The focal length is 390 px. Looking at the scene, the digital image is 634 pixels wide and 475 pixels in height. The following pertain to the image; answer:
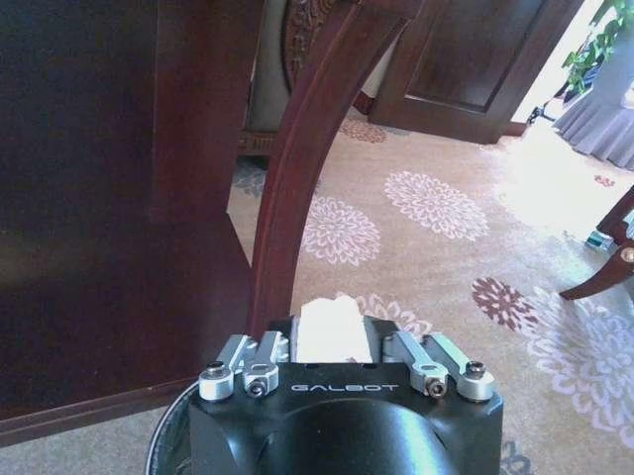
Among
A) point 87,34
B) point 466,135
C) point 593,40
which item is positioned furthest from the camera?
point 593,40

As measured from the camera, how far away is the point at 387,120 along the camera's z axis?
2.04 metres

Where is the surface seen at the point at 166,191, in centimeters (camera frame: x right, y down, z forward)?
(-32.3, -10.7, 86.1)

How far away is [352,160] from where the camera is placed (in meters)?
1.63

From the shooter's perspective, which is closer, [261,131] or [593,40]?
[261,131]

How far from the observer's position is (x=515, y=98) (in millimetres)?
2153

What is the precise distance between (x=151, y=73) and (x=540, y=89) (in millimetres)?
2489

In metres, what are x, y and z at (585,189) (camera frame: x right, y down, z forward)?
(1.572, -0.286, 2.203)

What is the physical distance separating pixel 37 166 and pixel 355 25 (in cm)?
65.5

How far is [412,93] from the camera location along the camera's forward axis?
1.98 m

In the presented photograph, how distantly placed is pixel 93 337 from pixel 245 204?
613 mm

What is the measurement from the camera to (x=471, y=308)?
1.11 meters

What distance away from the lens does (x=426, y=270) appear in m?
1.19

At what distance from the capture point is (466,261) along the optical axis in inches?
50.67

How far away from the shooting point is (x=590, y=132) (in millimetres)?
2772

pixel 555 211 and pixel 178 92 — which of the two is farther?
pixel 555 211

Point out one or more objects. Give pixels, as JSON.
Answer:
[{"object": "crumpled white scrap", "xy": [327, 332]}]

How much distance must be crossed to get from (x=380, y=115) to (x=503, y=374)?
4.774ft
